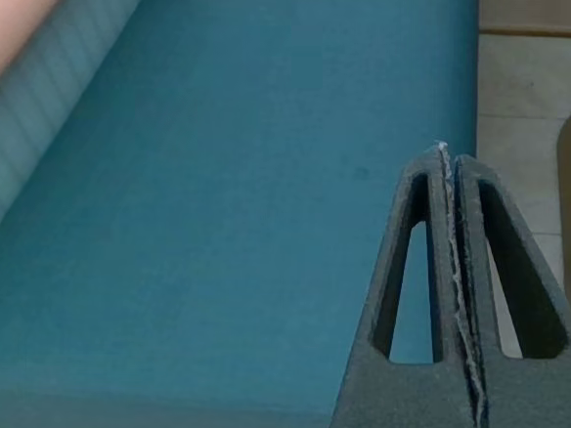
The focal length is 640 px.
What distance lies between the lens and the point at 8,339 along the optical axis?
67.7cm

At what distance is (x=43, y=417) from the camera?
0.702 m

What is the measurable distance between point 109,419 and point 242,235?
0.733ft

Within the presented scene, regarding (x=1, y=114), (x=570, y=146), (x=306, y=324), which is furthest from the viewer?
(x=570, y=146)

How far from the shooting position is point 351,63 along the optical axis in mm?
863

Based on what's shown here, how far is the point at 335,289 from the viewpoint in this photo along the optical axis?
645 millimetres

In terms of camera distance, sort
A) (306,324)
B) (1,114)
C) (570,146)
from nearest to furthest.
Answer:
1. (306,324)
2. (1,114)
3. (570,146)

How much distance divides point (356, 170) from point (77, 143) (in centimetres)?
35.1

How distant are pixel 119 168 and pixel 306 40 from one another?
31.6 centimetres

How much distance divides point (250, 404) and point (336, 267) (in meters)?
0.157

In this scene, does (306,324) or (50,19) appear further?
(50,19)

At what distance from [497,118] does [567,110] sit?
15.9 centimetres

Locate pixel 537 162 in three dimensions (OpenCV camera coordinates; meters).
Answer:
(0.519, -0.106, 1.253)

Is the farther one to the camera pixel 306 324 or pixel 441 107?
pixel 441 107

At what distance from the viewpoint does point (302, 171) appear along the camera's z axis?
750 millimetres

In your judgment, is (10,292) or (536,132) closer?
(10,292)

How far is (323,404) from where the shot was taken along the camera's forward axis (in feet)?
1.934

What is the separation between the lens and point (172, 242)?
2.340ft

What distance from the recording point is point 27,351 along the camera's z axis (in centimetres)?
66.6

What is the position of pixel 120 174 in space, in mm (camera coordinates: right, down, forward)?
(-188, -47, 789)

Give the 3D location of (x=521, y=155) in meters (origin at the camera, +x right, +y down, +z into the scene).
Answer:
(0.493, -0.121, 1.272)

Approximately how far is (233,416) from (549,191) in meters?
0.846

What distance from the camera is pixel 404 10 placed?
929 millimetres
